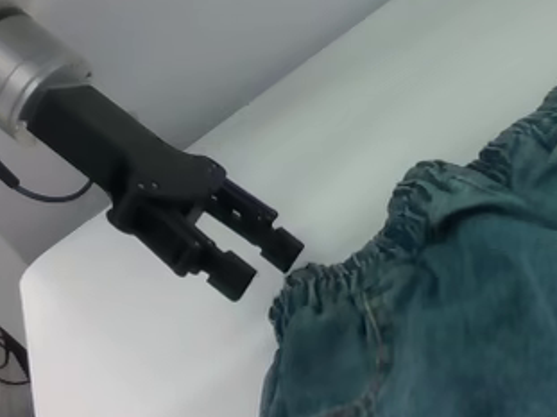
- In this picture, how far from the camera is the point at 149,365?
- approximately 24.8 in
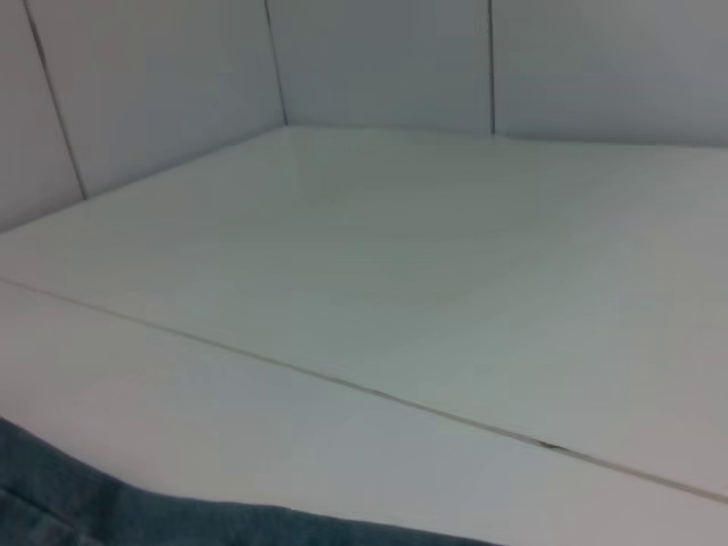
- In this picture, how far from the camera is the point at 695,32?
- approximately 32.2 in
